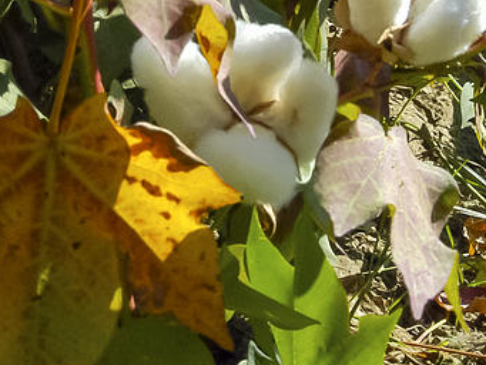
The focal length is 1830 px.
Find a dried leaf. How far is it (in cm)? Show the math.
Pixel: (394, 190)
Endpoints: (347, 136), (443, 285)
Size in the image = √((443 - 347)² + (285 - 136)²) = 177 px
Real size ≈ 6.8 cm
Depth = focal length · real size / size in the image = 1830 · 6.8 / 177 = 70.3 cm
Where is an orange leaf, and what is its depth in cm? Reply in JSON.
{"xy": [26, 243], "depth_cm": 63.5}
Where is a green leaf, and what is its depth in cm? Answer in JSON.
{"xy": [334, 344], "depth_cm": 71.9}
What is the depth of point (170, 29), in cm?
59.0
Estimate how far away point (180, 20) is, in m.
0.59
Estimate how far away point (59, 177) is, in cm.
64.0
